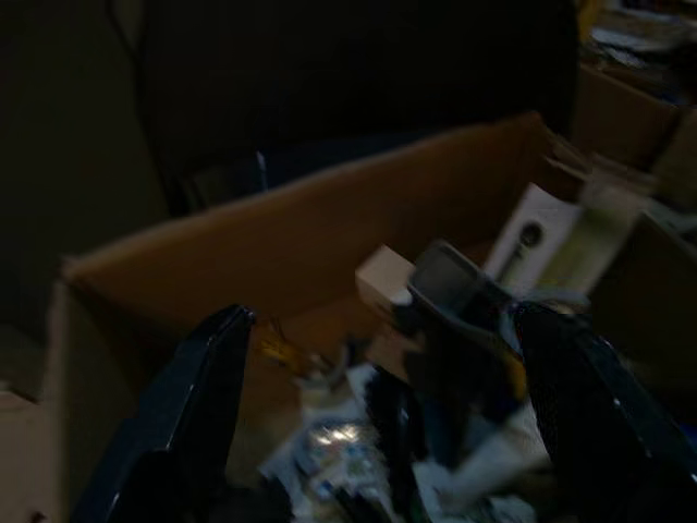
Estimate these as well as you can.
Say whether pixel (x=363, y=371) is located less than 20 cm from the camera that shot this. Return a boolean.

False

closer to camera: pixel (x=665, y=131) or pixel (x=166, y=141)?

Pixel (x=166, y=141).

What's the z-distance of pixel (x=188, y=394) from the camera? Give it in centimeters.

Around 7.2 cm.

